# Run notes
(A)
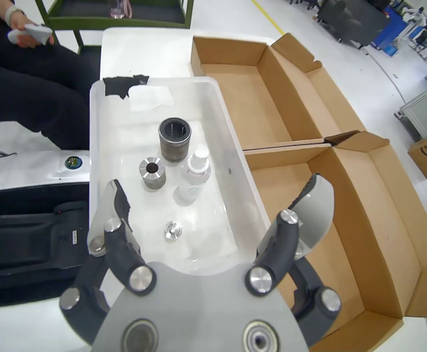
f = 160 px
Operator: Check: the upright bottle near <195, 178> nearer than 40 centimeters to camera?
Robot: Yes
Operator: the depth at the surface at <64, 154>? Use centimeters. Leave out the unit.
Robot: 49.7
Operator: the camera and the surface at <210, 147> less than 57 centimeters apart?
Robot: Yes
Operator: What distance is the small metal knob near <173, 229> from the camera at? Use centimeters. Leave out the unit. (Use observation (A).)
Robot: 24.7
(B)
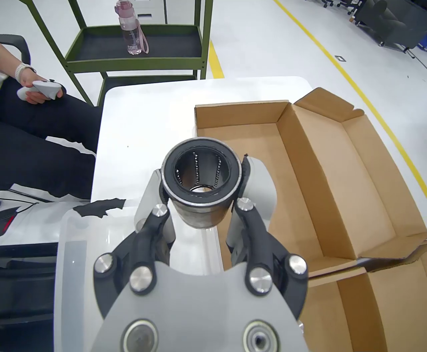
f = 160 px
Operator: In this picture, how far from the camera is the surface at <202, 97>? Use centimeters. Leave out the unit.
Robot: 42.7
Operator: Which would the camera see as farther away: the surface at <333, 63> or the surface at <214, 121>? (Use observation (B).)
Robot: surface at <333, 63>
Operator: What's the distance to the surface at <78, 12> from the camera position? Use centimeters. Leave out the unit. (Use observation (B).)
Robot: 73.3
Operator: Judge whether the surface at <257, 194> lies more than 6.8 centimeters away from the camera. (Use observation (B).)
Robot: Yes
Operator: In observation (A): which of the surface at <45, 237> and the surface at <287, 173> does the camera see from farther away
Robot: surface at <45, 237>
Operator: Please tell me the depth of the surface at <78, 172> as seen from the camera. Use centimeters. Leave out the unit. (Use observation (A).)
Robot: 47.4
